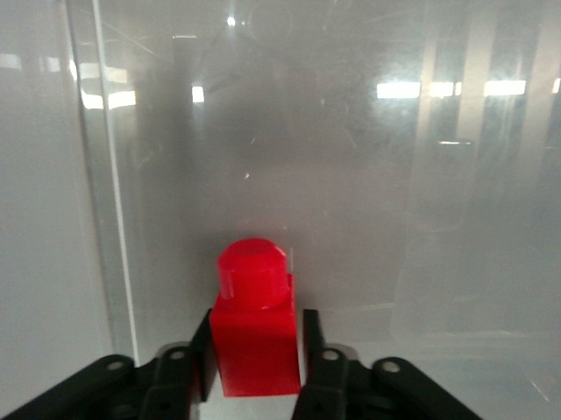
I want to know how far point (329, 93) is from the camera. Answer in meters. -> The camera is 0.129 m from point (329, 93).
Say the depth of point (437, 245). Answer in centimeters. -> 14.4 cm, roughly.
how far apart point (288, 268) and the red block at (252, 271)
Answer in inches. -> I'd say 1.4 in.
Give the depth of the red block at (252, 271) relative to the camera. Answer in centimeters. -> About 11.8 cm.
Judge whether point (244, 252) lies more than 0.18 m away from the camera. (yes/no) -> no
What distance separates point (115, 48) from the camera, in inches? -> 5.0 in, roughly.
